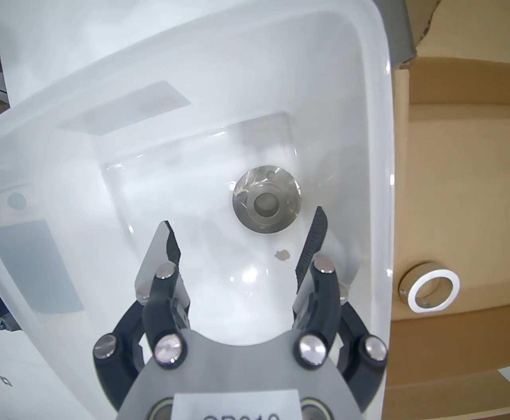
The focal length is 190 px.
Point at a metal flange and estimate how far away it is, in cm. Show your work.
Position in the image: (266, 202)
Edges: (232, 199), (301, 199)
Span in pixels = 301 - 232 = 69 px
True span ~ 6.1 cm
Distance from the camera = focal length * true span / span in pixels = 190 * 6.1 / 69 = 16.8 cm
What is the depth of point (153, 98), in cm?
15.6
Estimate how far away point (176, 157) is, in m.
0.169
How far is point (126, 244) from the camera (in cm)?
20.0
